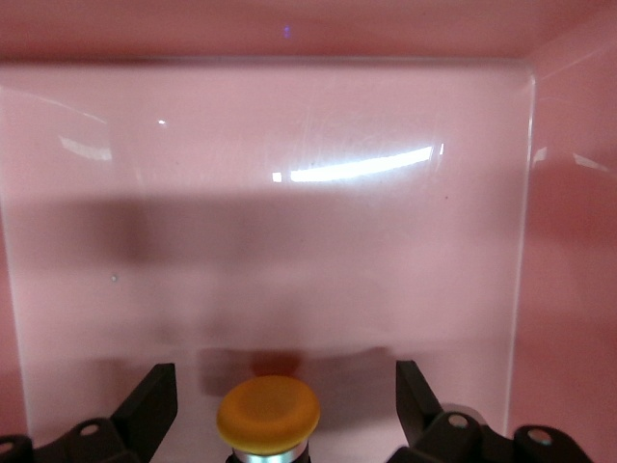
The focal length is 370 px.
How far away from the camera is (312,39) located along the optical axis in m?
0.12

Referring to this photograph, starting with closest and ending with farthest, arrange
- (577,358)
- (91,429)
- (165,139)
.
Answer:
(91,429), (577,358), (165,139)

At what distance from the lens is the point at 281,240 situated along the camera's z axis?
6.09 inches

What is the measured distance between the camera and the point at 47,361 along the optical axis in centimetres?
16.1

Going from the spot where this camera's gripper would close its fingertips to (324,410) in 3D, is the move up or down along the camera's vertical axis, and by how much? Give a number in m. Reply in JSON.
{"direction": "down", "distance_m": 0.020}

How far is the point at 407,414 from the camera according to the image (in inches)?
5.17

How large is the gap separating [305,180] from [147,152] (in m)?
0.06

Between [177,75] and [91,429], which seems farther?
[177,75]

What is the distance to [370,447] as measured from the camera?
0.17 metres

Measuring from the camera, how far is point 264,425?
13.5cm

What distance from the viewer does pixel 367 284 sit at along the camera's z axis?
15.8cm

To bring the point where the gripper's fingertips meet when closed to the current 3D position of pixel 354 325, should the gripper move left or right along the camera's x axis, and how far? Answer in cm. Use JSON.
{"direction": "right", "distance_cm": 3.0}

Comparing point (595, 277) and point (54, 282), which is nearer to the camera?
point (595, 277)

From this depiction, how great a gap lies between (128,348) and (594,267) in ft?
0.59

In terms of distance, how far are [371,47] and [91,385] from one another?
180 millimetres

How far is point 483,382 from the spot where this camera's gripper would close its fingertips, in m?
0.09

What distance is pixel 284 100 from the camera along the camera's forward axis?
0.478 ft

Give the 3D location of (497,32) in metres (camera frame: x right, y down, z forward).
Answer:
(0.059, -0.064, 0.117)

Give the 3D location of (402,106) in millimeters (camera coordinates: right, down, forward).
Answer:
(36, -50, 147)

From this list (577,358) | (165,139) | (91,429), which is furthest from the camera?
(165,139)

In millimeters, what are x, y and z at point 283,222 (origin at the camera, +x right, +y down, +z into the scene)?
(-11, -4, 154)

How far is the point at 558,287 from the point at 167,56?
167 millimetres

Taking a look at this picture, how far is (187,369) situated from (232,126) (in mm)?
106

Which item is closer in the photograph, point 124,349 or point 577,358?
point 577,358

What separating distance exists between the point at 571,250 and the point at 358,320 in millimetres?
84

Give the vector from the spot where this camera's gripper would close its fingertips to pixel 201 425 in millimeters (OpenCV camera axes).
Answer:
(-38, 27, 3)

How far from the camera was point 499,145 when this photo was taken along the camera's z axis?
15.0cm
